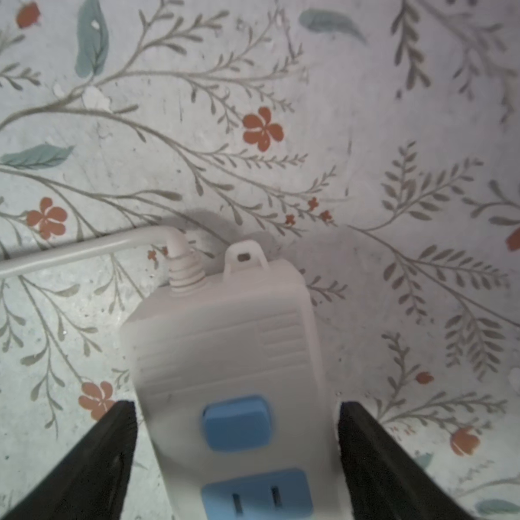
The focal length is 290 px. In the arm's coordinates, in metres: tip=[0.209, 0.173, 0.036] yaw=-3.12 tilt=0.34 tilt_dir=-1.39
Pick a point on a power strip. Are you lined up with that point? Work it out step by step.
Power strip: pixel (225, 350)
Spot straight below the gripper: (239, 420)
Gap right in the picture: about -0.003 m
Gap up in the picture: about 0.027 m
Picture right, in the arm's axes = (cos(yaw), sin(yaw)) = (cos(-3.12), sin(-3.12)) = (-1.000, -0.022)
Picture up, in the arm's axes = (-sin(yaw), cos(yaw)) = (0.022, -1.000)
Move = gap right * picture right + gap up * picture up = -0.003 * (-1.000, -0.022) + 0.027 * (0.022, -1.000) = (0.004, -0.027) m
Target = tip + move = (0.209, 0.173) + (0.004, -0.027) = (0.213, 0.146) m
Distance to move = sqrt(0.004^2 + (-0.027)^2) = 0.027 m
Lined up (within 0.02 m)? 0.027 >= 0.02, so no
